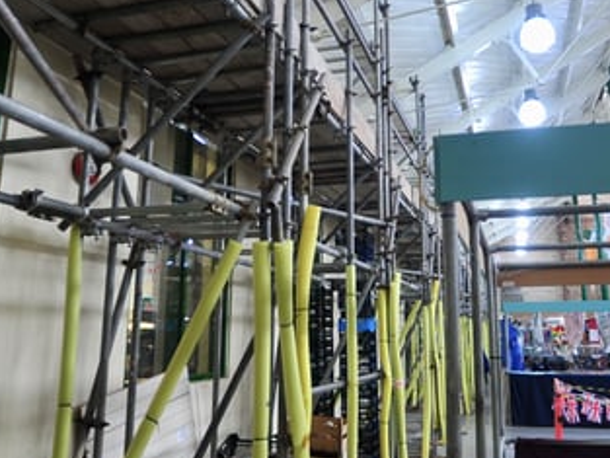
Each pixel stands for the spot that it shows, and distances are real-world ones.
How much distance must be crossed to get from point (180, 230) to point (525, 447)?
155 inches

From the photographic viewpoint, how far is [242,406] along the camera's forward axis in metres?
7.43

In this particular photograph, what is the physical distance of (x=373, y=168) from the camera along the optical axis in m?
7.03

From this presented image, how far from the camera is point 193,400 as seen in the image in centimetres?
624

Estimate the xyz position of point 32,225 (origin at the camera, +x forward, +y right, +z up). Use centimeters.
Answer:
(415, -175, 4)

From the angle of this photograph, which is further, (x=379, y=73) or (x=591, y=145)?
(x=379, y=73)

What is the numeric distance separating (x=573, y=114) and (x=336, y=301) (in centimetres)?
1697

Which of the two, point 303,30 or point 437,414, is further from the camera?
point 437,414

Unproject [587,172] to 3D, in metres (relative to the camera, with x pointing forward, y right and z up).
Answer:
(2.66, 1.22, 0.25)

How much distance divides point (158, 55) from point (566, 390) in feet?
40.5

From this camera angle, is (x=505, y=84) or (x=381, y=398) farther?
(x=505, y=84)

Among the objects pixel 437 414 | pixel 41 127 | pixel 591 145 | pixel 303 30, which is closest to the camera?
pixel 41 127

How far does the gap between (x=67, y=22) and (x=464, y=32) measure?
8846 millimetres

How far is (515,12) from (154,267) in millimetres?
7562

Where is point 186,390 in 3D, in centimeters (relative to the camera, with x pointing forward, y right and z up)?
(591, -106, -144)

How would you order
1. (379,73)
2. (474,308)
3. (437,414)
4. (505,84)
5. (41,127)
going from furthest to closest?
(505,84) > (437,414) > (379,73) > (474,308) > (41,127)

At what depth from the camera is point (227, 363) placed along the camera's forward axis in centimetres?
711

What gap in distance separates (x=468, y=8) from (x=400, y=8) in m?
1.53

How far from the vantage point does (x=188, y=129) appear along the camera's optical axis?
5.90 metres

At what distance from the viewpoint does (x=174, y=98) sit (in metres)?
5.08

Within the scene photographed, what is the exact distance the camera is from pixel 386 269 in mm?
6244

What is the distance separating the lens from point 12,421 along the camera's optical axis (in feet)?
13.1

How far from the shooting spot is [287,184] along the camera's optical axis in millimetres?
3619
